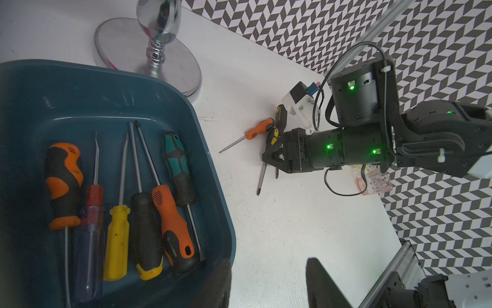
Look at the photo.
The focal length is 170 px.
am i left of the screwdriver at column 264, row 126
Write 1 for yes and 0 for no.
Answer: 1
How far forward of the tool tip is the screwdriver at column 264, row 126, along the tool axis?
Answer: ~31.3 centimetres
